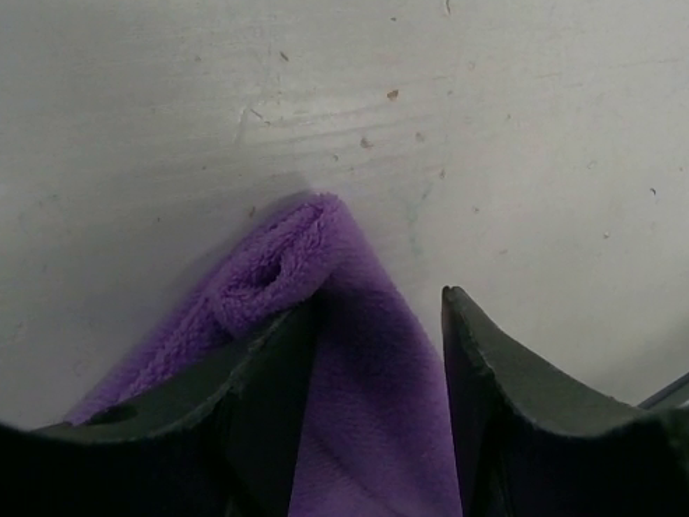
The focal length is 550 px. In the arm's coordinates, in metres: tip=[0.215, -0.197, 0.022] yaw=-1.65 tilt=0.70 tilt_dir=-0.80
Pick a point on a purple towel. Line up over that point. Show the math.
Purple towel: pixel (375, 468)
Where the gripper would land: (377, 294)
Offset right in the image ≈ -0.001 m
Offset up in the image ≈ -0.060 m
Image right, in the arm's axes = (cos(yaw), sin(yaw)) = (cos(-1.65), sin(-1.65)) = (-0.079, -0.997)
Image up, in the arm's axes = (-sin(yaw), cos(yaw)) = (0.997, -0.079)
Move = offset right × image right + offset up × image up = -0.001 × (-0.079, -0.997) + (-0.060) × (0.997, -0.079) = (-0.060, 0.006) m
Target = tip + move = (0.215, -0.197) + (-0.060, 0.006) = (0.155, -0.191) m
Distance to move = √((-0.060)² + 0.006²) = 0.060 m
Lined up to begin with (within 0.02 m)? 0.060 ≥ 0.02, so no
